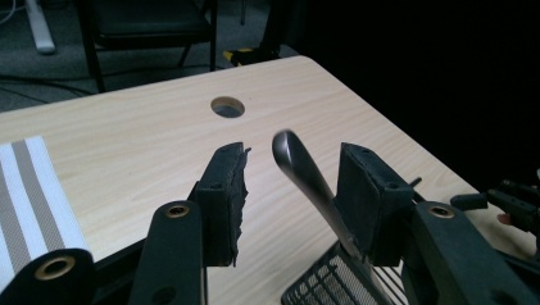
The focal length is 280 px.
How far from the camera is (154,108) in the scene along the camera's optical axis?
0.369 m

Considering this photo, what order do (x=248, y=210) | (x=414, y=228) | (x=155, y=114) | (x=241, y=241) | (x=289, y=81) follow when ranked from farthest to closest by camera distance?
(x=289, y=81) > (x=155, y=114) > (x=248, y=210) > (x=241, y=241) > (x=414, y=228)

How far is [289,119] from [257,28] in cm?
189.9

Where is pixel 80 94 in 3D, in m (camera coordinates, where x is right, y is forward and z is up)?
(-0.832, 1.211, 0.256)

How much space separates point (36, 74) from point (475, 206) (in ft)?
5.326

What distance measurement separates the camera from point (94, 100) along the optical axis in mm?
352

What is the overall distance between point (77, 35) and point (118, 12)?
2.656 feet

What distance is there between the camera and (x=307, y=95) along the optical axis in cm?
47.8

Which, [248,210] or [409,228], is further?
[248,210]

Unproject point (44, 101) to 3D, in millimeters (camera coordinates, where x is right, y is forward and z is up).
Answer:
(-929, 1135, 209)

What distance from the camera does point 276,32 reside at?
1.536 meters

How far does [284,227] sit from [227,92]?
0.232 m

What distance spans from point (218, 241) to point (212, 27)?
1.107m

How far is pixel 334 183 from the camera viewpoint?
35.6 centimetres

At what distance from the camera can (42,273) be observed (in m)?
0.053

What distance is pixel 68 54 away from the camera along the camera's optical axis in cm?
137.4

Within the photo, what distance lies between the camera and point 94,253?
0.235 m

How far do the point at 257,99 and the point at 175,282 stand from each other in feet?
1.318

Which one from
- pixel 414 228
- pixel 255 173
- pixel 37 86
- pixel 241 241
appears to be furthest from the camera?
pixel 37 86

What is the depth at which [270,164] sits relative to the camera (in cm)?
35.1

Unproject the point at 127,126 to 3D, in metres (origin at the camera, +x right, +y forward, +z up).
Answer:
(-0.173, 0.338, 0.032)

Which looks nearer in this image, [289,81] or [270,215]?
[270,215]
